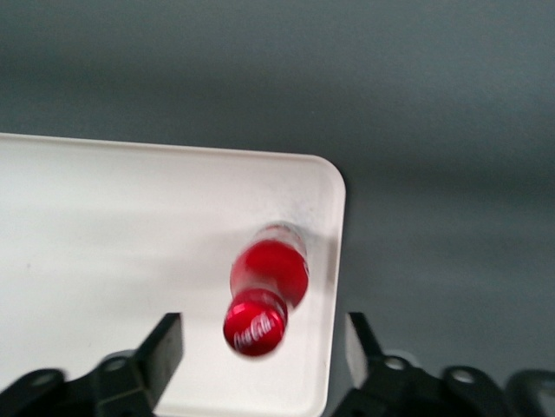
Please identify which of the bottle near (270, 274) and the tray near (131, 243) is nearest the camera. The bottle.
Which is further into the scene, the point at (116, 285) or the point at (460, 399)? The point at (116, 285).
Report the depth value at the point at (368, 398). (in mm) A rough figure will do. Roughly 78 mm.
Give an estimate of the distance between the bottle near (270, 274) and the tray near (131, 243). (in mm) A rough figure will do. Roughly 197 mm.
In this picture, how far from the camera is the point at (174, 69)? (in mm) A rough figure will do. Roughly 314 mm.
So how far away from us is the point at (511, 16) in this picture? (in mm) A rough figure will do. Roughly 305 mm.
